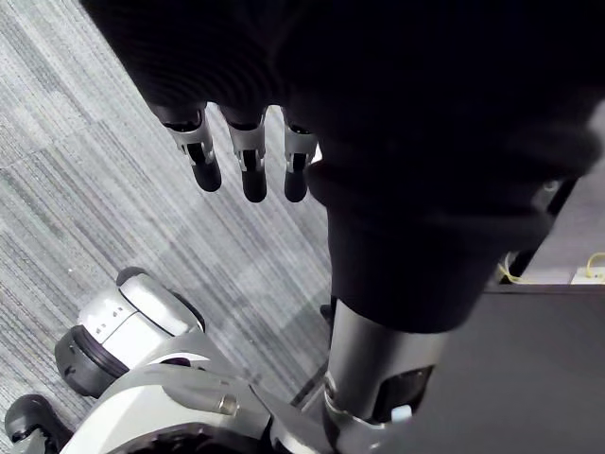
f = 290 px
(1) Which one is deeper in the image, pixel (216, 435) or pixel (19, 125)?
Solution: Pixel (19, 125), it's more distant.
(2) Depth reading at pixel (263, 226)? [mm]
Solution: Roughly 659 millimeters.
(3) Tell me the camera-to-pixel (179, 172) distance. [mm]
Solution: It's roughly 586 millimeters from the lens.
